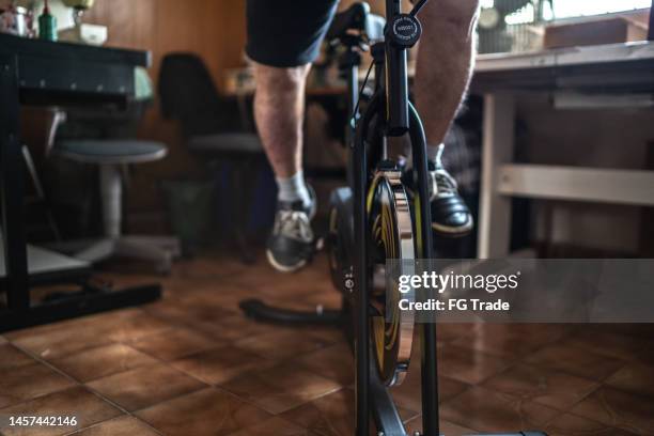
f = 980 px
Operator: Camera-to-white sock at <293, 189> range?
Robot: 2.58 metres
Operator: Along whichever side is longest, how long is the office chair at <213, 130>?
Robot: 0.91 metres
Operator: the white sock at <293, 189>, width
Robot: 0.08 metres
